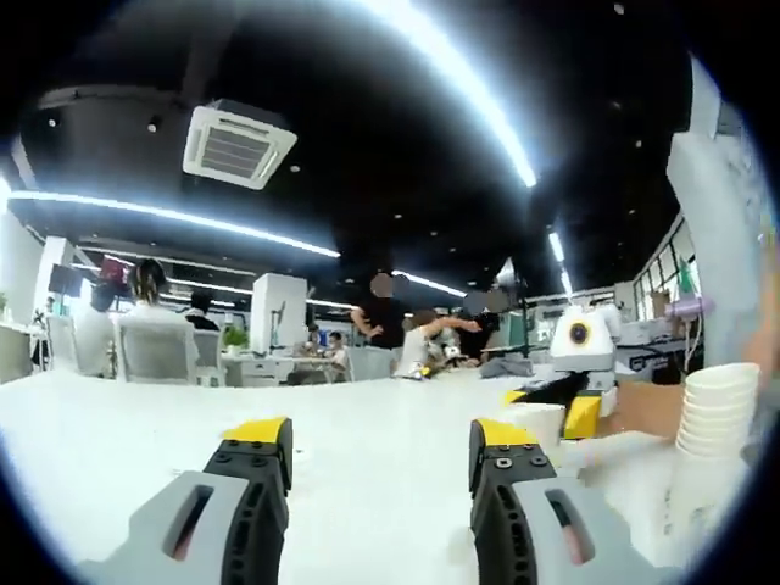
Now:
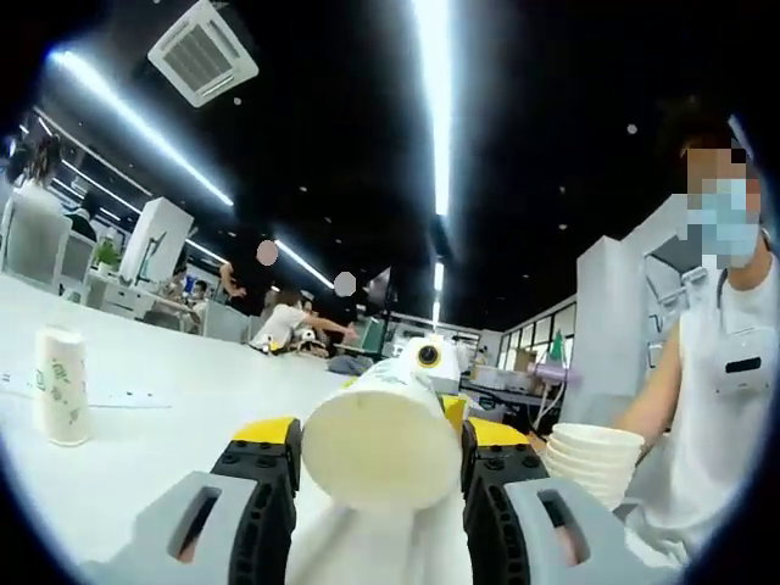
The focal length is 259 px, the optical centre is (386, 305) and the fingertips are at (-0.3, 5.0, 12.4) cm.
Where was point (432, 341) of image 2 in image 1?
[577, 318]
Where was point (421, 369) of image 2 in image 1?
[575, 351]
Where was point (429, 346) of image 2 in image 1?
[577, 324]
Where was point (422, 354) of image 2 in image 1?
[573, 334]
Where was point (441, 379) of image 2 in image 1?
[596, 356]
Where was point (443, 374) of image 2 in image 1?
[596, 350]
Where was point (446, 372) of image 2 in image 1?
[599, 346]
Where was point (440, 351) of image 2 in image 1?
[589, 325]
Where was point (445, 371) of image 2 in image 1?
[598, 345]
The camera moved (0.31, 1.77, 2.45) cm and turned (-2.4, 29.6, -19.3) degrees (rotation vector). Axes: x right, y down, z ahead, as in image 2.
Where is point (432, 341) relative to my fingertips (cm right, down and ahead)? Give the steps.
Match in image 1: (577, 318)
Lens distortion: too large to triangulate
Depth by eye ≈ 29.0 cm
Right of the camera = (x − centre x) × depth / focal length = (432 − 386) × 29.0 / 259 = 5.2 cm
Down from the camera = (y − centre y) × depth / focal length = (341 − 305) × 29.0 / 259 = 4.0 cm
Offset = (right, down, depth) − fingertips = (5.2, 4.0, 29.0) − (-0.3, 5.0, 12.4) = (5.5, -1.0, 16.6) cm
Would the fingertips close on that exact spot? no
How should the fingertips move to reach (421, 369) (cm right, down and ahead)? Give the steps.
Match in image 1: (575, 351)
Lens distortion: too large to triangulate
Depth by eye ≈ 28.0 cm
Right of the camera ≈ 3.9 cm
Down from the camera ≈ 7.1 cm
Offset = (right, down, depth) − fingertips = (3.9, 7.1, 28.0) − (-0.3, 5.0, 12.4) = (4.2, 2.1, 15.6) cm
Would the fingertips close on that exact spot? no
